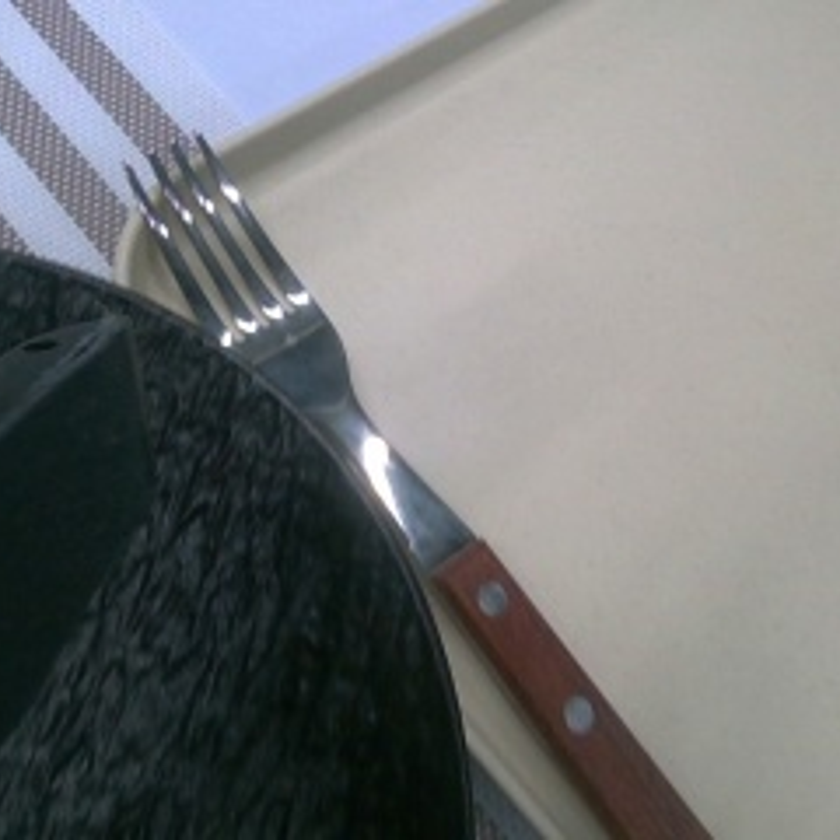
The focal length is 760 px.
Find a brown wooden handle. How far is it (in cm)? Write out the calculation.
Pixel: (638, 806)
Opposite edges: (538, 727), (594, 685)
Apparent size = sqrt((594 - 538)^2 + (727 - 685)^2) = 70 px
Real size: about 1.3 cm
Depth = focal length * real size / apparent size = 760 * 1.3 / 70 = 14.1 cm
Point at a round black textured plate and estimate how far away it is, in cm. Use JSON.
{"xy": [243, 715], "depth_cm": 13.2}
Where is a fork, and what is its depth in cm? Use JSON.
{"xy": [253, 306], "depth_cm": 17.1}
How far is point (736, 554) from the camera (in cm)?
17.3
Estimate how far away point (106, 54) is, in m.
0.190
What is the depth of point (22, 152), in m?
0.175
